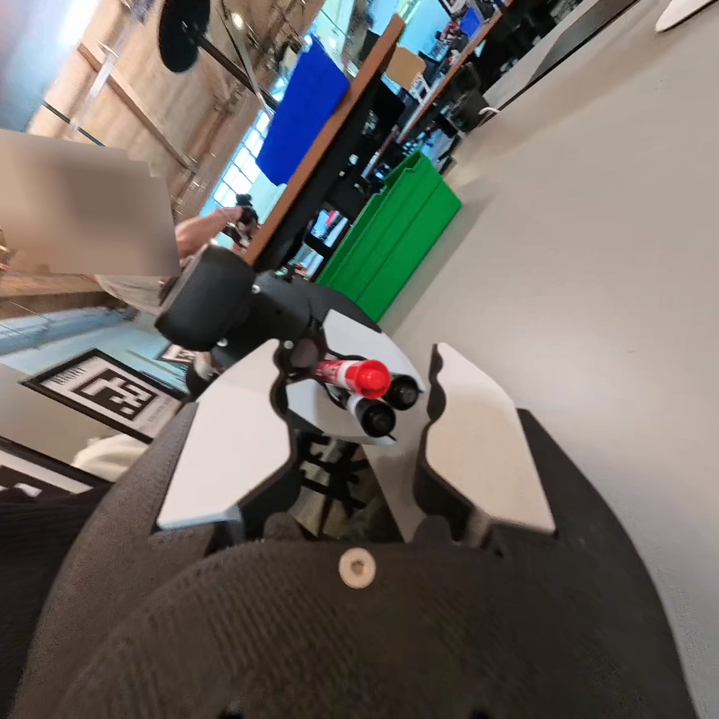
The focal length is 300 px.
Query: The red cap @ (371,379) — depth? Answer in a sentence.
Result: The distance between the lens and the red cap @ (371,379) is 13.8 centimeters.
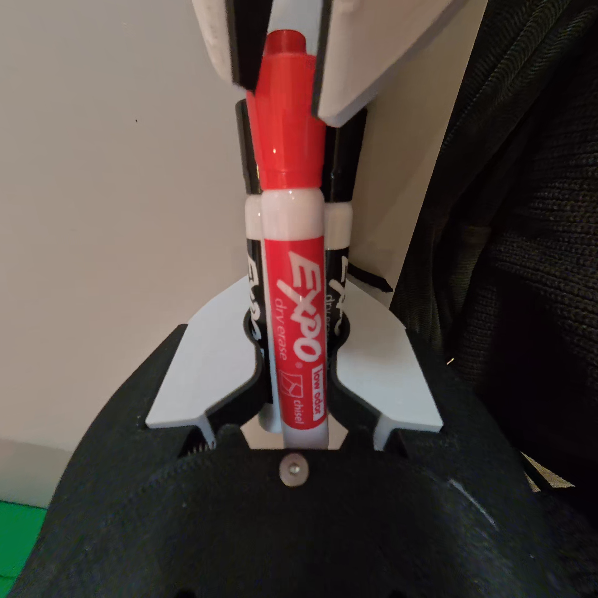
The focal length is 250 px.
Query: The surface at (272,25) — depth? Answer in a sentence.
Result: The distance between the lens and the surface at (272,25) is 12.4 centimeters.
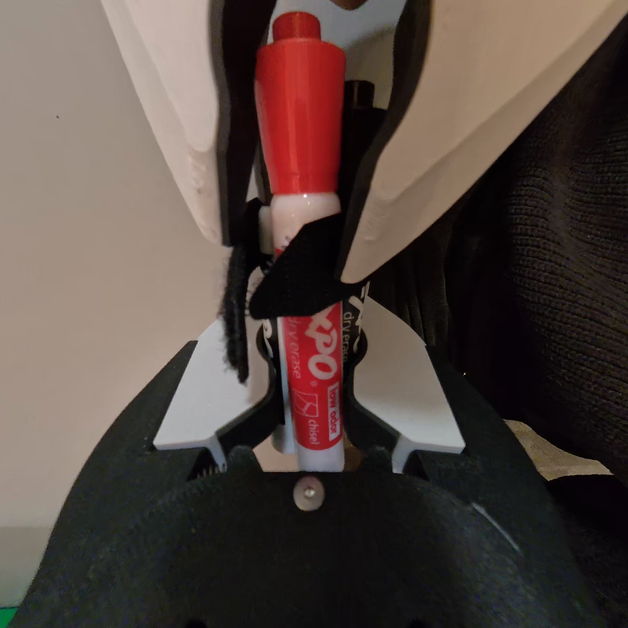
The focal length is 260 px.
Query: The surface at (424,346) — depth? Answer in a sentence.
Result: The distance between the lens and the surface at (424,346) is 9.3 centimeters.
